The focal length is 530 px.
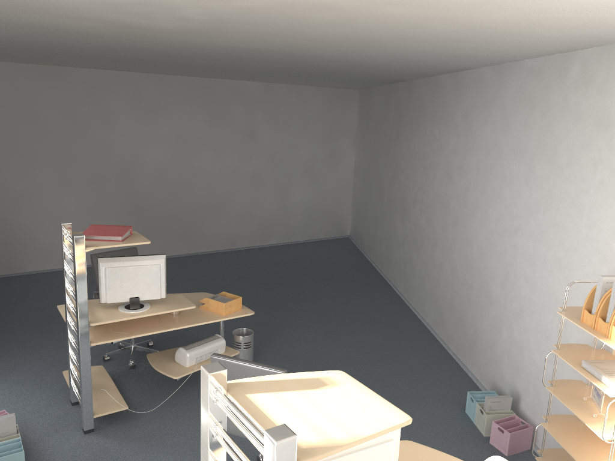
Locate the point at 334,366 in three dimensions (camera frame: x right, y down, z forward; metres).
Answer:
(0.27, 1.37, 5.38)

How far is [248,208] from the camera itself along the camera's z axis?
971cm

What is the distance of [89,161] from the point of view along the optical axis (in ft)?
26.3

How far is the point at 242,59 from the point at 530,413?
4197 millimetres

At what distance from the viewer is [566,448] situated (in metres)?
3.12

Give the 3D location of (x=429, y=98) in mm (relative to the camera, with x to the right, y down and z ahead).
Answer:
(1513, -1647, 6625)

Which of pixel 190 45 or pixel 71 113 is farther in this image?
pixel 71 113

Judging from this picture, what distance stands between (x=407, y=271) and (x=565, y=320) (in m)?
3.59

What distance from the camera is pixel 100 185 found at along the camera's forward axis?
8189 mm

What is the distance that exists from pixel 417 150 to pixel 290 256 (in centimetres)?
333

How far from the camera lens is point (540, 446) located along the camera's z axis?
410cm

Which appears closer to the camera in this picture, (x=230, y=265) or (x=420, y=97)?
(x=420, y=97)

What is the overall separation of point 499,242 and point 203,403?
141 inches

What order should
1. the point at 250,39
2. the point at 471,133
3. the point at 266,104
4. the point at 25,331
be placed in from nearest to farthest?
1. the point at 250,39
2. the point at 471,133
3. the point at 25,331
4. the point at 266,104

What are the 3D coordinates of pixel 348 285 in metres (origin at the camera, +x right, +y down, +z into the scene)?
(0.61, 0.82, 7.97)

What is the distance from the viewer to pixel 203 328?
617 cm

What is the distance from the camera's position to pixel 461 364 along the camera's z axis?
550 centimetres

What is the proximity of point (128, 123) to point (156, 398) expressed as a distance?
4.97 meters

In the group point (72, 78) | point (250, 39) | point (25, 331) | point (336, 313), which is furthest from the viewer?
point (72, 78)

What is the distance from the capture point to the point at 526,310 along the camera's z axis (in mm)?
4327

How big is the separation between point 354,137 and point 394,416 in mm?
9285

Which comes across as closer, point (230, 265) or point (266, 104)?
point (230, 265)

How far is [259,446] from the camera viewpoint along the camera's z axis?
5.46 ft
